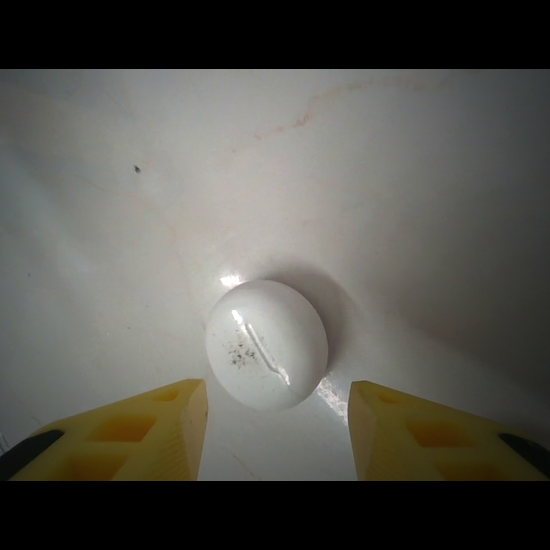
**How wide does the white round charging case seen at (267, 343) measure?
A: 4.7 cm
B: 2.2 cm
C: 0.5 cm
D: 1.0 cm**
A

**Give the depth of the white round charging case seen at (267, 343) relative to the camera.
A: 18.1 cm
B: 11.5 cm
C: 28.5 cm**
B

